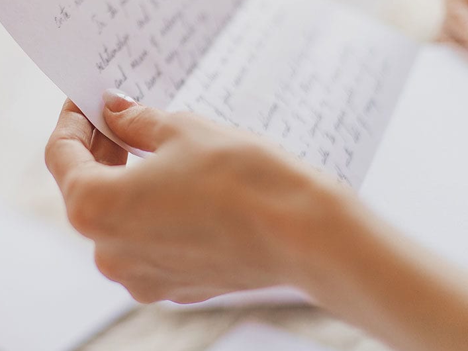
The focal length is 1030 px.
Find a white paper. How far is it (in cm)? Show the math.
Location: (302, 77)
Edge pixels: (209, 50), (396, 101)
Size in pixels = √((396 - 209)² + (101 - 50)²) = 194 px
True size ≈ 8.5 cm
Depth = focal length × true size / size in pixels = 1030 × 8.5 / 194 = 45.1 cm
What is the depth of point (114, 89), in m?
0.383
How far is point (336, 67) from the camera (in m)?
0.467
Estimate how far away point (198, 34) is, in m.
0.444
